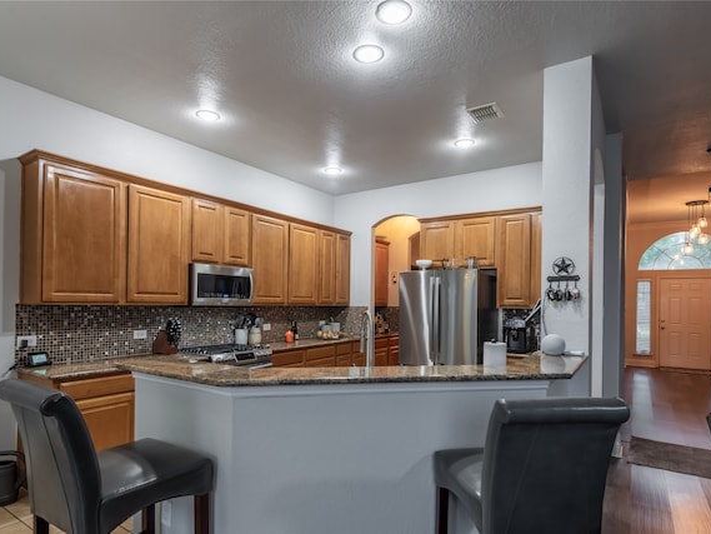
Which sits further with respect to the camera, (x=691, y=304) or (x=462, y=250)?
(x=691, y=304)

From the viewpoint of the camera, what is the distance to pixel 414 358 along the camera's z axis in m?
4.67

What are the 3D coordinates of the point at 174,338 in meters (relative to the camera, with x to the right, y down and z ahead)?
(-1.68, 0.66, 3.97)

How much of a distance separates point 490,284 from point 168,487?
3863mm

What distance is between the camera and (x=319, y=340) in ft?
17.9

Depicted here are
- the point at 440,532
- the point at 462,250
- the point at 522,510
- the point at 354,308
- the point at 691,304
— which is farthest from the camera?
the point at 691,304

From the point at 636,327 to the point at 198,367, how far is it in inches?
396

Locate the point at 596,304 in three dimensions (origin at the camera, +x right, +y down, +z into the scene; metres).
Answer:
(2.06, 0.32, 3.75)

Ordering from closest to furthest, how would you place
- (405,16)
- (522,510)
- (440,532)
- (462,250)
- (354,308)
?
(522,510), (440,532), (405,16), (462,250), (354,308)

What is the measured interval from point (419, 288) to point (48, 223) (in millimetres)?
3339

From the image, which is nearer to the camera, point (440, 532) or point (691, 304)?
point (440, 532)

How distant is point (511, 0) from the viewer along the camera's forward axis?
2.13 m

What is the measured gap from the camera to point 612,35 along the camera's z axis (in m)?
2.40

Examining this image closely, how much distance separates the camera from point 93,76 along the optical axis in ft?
9.55

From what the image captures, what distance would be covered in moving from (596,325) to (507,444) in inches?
112

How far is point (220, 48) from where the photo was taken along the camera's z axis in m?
2.55

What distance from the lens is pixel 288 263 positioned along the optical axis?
504cm

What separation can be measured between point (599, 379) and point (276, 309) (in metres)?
3.47

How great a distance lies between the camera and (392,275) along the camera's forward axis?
7097 millimetres

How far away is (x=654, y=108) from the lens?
3356 millimetres

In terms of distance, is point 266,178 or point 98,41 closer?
point 98,41

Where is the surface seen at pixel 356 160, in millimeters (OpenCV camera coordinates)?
(11, -1147, 4681)

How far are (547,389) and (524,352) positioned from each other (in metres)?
2.53
